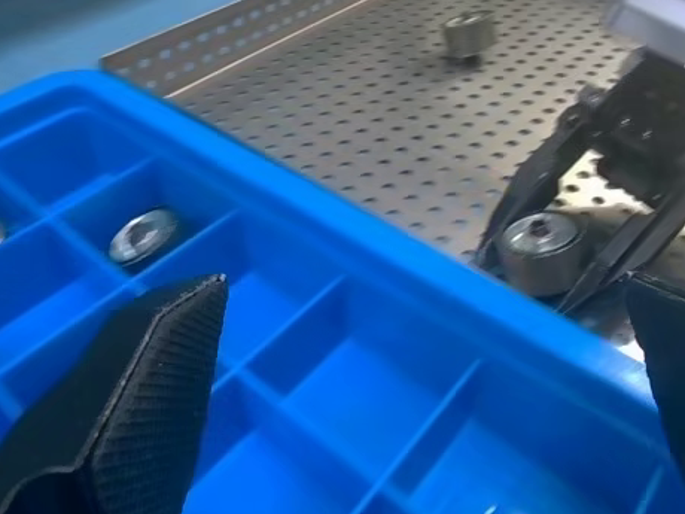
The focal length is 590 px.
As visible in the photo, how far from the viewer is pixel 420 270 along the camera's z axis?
0.599 ft

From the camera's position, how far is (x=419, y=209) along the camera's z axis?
0.958ft

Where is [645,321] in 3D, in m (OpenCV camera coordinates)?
(0.049, 0.010, 0.094)

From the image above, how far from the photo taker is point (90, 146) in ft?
0.931

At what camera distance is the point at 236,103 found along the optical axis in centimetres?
37.1

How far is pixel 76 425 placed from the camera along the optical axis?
6.3 centimetres

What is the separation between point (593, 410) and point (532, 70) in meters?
0.290

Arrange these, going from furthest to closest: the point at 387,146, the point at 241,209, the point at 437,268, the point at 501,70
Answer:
the point at 501,70 → the point at 387,146 → the point at 241,209 → the point at 437,268

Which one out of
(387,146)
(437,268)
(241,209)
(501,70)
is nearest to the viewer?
(437,268)

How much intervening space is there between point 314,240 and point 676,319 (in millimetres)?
136

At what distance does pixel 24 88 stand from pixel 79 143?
34 millimetres

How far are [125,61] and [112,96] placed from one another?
0.104 m

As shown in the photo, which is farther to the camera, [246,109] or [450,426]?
[246,109]

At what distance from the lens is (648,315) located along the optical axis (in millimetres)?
93

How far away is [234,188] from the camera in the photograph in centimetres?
22.6

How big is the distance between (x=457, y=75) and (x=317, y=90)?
0.309 ft

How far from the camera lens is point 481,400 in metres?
0.189

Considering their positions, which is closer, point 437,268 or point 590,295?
point 437,268

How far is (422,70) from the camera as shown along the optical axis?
0.391 meters

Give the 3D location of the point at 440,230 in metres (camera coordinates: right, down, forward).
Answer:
(0.047, -0.013, 0.281)

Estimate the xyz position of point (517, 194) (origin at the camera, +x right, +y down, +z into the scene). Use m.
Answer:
(0.078, -0.028, 0.260)

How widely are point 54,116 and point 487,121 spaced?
0.766 feet

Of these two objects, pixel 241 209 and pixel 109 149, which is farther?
pixel 109 149
